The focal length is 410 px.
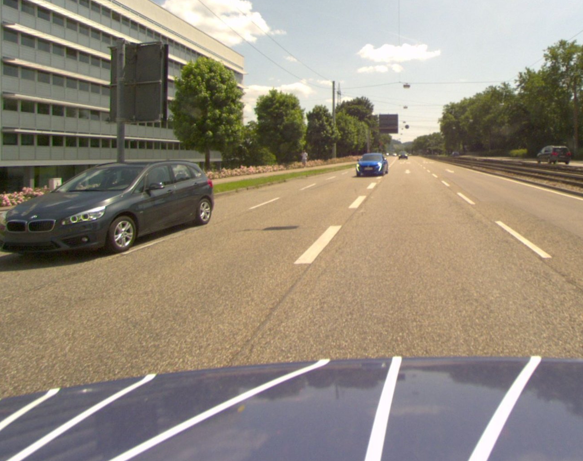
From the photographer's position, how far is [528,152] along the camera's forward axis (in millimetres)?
66203

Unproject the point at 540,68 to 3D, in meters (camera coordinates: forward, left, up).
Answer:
(51.09, -36.61, 23.33)

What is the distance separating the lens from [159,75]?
1549 cm

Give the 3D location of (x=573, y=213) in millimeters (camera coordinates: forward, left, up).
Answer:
(8929, -6969, 287)

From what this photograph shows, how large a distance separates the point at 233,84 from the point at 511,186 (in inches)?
804

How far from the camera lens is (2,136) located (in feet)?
154

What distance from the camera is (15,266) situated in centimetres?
849

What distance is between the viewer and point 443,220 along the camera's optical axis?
920 cm

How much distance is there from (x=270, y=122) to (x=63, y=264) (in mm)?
32738

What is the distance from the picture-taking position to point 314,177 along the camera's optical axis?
93.0 feet

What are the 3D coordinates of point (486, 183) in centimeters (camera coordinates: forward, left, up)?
(1721, -889, 194)

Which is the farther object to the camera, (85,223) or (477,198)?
(477,198)

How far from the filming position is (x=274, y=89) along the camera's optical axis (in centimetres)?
3953

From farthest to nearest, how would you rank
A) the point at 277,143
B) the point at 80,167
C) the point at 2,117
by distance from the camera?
the point at 80,167
the point at 2,117
the point at 277,143

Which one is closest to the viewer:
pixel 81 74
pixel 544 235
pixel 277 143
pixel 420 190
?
pixel 544 235

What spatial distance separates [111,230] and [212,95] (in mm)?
22503

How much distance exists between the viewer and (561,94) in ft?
157

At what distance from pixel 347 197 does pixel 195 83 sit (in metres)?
16.8

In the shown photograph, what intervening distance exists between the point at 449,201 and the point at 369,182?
941cm

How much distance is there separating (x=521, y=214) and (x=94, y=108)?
57.1m

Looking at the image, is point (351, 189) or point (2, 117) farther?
point (2, 117)

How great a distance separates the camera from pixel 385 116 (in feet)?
230

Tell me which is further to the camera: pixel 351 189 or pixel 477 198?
pixel 351 189
